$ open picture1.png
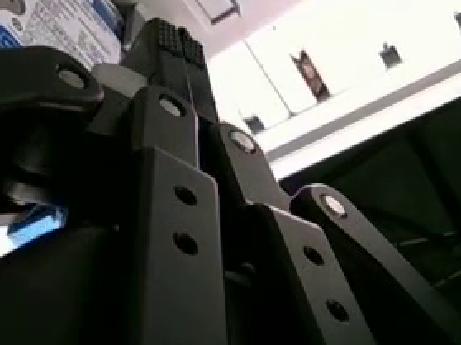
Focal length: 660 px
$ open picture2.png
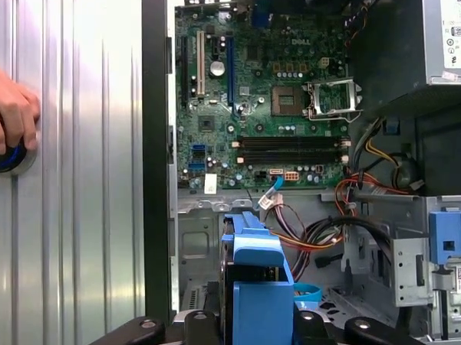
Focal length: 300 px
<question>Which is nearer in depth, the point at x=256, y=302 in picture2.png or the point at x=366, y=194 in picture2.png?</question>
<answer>the point at x=256, y=302 in picture2.png</answer>
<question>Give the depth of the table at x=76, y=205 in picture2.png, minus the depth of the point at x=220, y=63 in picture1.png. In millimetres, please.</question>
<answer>59 millimeters</answer>
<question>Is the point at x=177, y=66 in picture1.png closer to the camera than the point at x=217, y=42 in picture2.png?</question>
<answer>yes</answer>
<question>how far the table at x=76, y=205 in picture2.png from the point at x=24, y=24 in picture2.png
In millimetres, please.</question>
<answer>257 millimeters</answer>
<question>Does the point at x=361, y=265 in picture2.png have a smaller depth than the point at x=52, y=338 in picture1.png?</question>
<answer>no</answer>
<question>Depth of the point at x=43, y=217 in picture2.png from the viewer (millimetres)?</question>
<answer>400 millimeters</answer>
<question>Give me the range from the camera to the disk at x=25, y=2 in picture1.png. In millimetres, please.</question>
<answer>224 millimeters</answer>
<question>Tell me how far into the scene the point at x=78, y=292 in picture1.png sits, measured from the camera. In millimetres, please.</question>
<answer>79 millimeters</answer>
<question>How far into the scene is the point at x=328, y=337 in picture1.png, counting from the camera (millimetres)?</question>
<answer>84 millimeters</answer>
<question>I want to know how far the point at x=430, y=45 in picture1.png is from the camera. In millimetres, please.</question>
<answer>351 millimeters</answer>
